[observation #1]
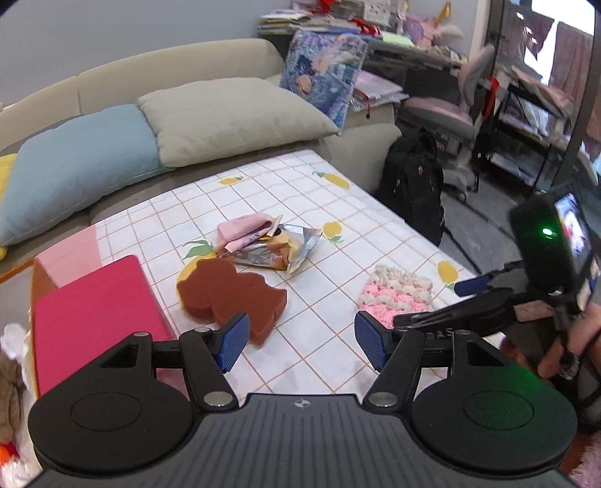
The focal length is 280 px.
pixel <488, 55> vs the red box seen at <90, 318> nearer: The red box seen at <90, 318>
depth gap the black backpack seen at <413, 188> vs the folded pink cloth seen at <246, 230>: 47 centimeters
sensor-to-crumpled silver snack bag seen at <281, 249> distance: 35 centimeters
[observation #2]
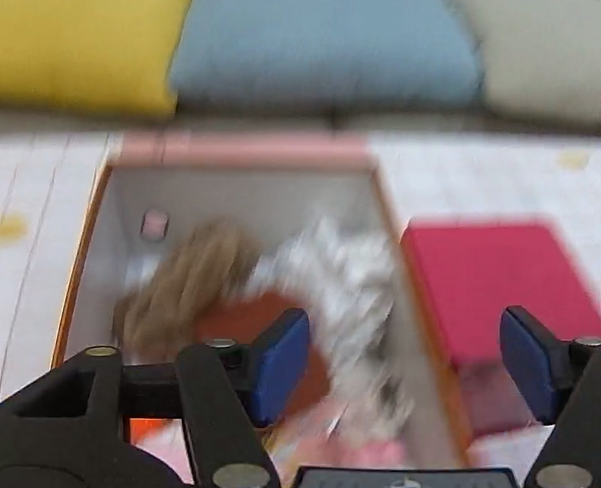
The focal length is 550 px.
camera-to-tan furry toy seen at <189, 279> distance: 37 centimeters
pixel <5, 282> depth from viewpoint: 45 centimeters
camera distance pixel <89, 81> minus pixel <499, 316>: 31 centimeters
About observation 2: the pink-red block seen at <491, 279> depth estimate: 34 centimeters
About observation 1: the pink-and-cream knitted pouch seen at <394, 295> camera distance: 31 centimeters
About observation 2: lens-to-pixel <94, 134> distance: 64 centimeters
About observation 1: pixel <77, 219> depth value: 45 centimeters
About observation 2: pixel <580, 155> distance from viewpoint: 68 centimeters
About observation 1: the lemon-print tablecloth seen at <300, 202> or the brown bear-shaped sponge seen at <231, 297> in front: The brown bear-shaped sponge
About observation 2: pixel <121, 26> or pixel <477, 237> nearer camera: Pixel <477, 237>
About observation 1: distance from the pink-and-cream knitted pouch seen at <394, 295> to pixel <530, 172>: 195 centimeters
